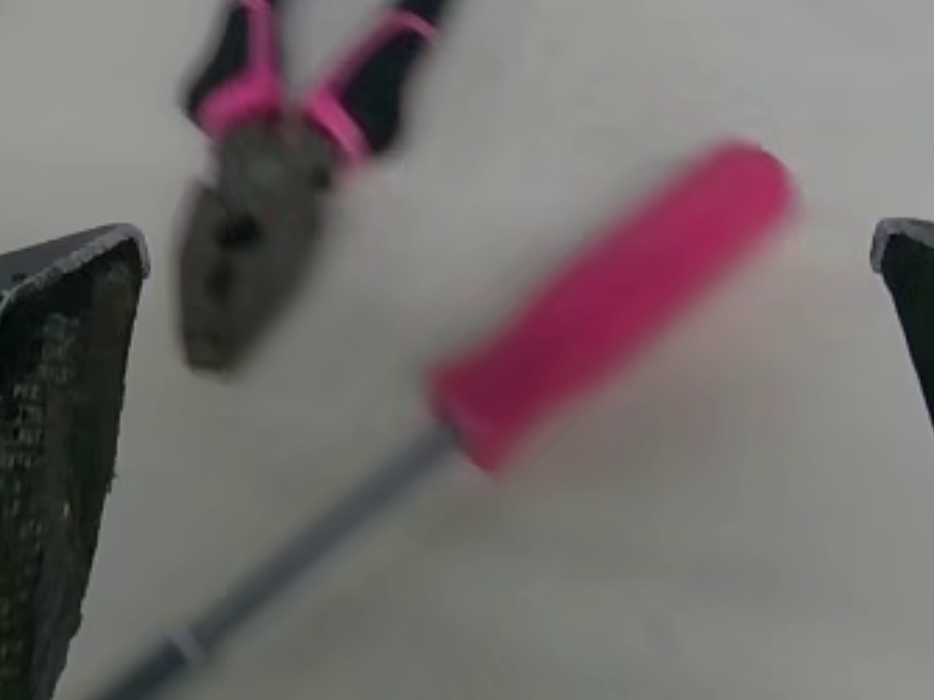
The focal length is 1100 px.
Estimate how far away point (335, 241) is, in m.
0.24
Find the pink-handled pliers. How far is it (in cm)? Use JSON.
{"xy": [257, 210], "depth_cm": 23.1}
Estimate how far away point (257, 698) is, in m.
0.17
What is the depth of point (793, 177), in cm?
25.2
